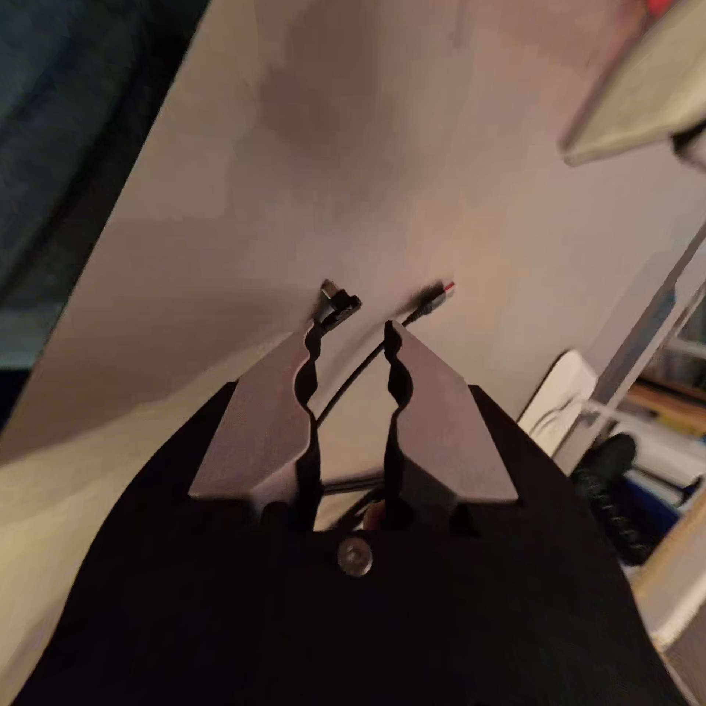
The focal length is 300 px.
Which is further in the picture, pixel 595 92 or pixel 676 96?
pixel 595 92

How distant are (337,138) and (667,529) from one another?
2.302m

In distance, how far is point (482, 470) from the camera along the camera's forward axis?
68mm

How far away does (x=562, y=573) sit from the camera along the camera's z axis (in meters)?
0.051

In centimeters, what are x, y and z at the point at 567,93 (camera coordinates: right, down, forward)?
(14.9, -18.0, 20.5)

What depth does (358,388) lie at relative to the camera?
0.684ft

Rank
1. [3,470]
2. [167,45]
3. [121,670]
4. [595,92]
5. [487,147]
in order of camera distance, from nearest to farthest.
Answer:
[121,670] → [3,470] → [167,45] → [487,147] → [595,92]

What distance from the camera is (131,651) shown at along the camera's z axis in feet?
0.131

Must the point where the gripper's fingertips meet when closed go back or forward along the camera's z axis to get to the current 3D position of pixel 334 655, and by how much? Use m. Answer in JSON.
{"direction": "back", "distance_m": 0.113}

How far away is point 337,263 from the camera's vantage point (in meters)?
0.165

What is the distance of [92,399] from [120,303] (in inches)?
1.77

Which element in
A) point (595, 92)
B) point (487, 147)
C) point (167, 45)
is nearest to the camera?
point (167, 45)

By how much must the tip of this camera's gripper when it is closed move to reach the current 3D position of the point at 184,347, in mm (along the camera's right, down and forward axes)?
(-80, 12, -11)

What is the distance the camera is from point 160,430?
0.491ft

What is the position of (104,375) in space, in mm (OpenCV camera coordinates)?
(-108, 10, 128)

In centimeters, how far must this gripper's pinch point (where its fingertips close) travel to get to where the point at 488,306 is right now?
15.1

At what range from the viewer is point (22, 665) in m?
0.158

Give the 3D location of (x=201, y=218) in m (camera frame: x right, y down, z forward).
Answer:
(-0.064, -0.057, 0.126)

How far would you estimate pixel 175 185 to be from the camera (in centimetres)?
11.7

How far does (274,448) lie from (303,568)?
29mm

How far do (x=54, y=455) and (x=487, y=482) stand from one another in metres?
0.174

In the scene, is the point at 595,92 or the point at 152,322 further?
the point at 595,92

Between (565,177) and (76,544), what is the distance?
1.310ft

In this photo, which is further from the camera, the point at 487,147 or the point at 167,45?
the point at 487,147

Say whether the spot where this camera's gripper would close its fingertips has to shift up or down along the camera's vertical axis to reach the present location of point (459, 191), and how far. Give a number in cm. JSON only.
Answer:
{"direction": "up", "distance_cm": 8.9}

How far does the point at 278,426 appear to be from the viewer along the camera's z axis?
0.257 ft

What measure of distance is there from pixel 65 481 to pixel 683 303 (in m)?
0.848
